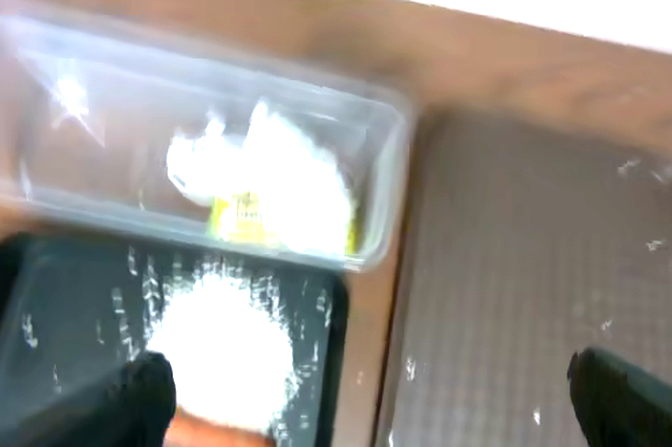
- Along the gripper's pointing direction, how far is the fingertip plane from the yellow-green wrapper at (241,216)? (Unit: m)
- 0.255 meters
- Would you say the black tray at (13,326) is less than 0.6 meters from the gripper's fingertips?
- yes
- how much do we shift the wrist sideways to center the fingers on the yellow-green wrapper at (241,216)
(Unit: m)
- left: 0.105 meters
